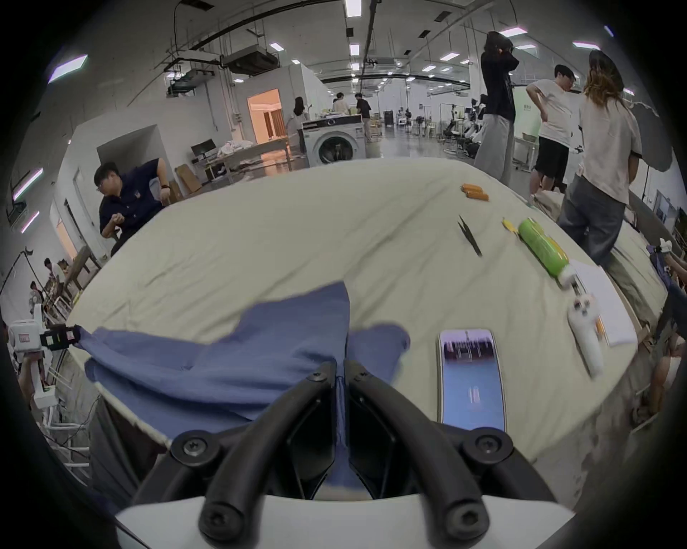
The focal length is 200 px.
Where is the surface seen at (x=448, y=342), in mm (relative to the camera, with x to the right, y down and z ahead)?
(120, 78, 207)

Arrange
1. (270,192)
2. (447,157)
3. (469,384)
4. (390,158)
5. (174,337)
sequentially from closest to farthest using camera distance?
(469,384) < (174,337) < (270,192) < (390,158) < (447,157)

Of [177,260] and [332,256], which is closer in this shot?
[332,256]

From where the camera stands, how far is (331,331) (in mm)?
199

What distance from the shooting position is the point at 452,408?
15.4 cm

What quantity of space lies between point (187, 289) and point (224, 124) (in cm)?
712.1

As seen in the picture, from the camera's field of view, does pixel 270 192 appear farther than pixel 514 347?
Yes

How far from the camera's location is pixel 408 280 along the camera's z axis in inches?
11.78

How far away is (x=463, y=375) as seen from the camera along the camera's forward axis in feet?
0.576

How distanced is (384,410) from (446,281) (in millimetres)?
263

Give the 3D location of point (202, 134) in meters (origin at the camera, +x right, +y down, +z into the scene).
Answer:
(-4.311, -4.294, 4.205)

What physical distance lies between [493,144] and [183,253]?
1.966m

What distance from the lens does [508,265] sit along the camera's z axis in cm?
28.8

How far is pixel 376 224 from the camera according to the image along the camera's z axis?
1.417ft

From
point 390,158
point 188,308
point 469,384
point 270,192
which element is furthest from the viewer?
point 390,158

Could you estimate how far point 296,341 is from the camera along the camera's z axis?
0.629 feet

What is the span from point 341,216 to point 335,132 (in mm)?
1734

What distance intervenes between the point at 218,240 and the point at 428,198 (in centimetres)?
59.4

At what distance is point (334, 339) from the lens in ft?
0.623

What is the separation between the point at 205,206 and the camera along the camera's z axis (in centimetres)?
79.9

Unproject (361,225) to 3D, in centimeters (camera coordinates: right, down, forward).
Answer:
(3.9, -10.9, 43.5)

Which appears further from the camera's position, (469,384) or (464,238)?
(464,238)

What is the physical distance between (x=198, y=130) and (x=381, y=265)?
7192 millimetres
